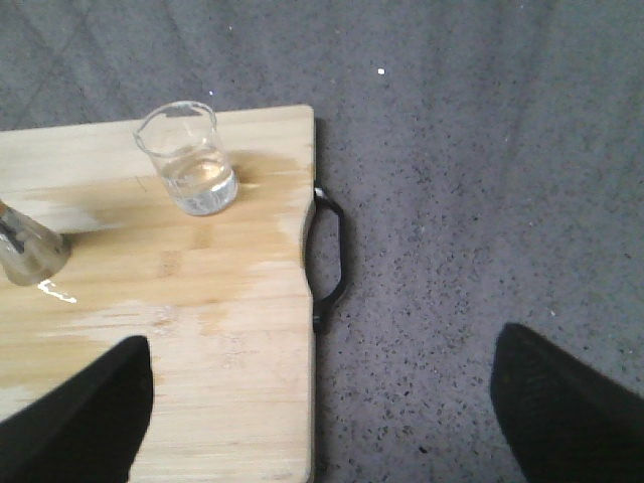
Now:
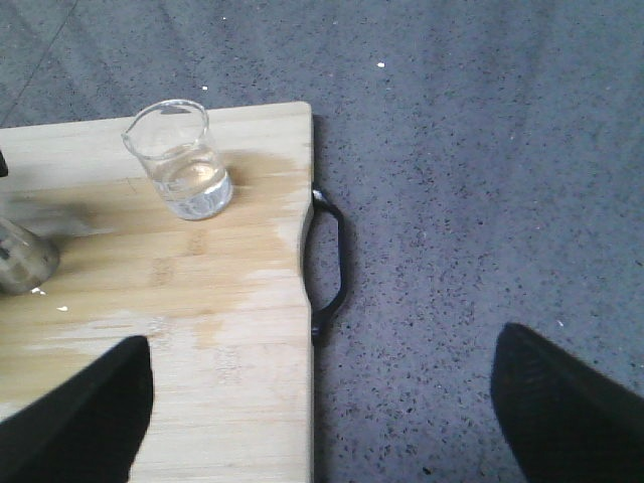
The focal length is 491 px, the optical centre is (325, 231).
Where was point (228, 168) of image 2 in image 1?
[234, 167]
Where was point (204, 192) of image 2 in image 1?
[211, 189]
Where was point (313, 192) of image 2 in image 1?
[315, 190]
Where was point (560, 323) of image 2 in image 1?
[552, 312]
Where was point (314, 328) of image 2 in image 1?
[315, 316]
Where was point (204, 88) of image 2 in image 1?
[211, 93]
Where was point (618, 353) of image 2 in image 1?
[607, 340]
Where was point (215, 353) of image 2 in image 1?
[221, 339]
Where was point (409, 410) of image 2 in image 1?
[406, 393]
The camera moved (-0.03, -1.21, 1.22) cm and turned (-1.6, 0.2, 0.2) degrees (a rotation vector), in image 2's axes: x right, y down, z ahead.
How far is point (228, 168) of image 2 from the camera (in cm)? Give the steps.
In image 1: (234, 167)
Lens distortion: small
Without the rotation = (234, 167) rotated by (1.6, -0.2, -0.2) degrees = (232, 153)
Shift in y = 153 - 168 = -15 px
Pixels from centre = 153 - 231 = -78 px
Depth = (focal length * move down - pixels from centre * move ahead) / shift = (491 * (-1.21) - (-78) * 1.22) / (-15) = (-594.11 - (-95.16)) / (-15) = -498.95 / (-15) = 33.3 cm
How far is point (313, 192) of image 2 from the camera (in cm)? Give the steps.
In image 1: (315, 190)
Lens distortion: small
Without the rotation = (315, 190) rotated by (1.6, -0.2, -0.2) degrees = (313, 176)
Shift in y = 176 - 192 = -16 px
Pixels from centre = 176 - 231 = -55 px
Depth = (focal length * move down - pixels from centre * move ahead) / shift = (491 * (-1.21) - (-55) * 1.22) / (-16) = (-594.11 - (-67.1)) / (-16) = -527.01 / (-16) = 32.9 cm
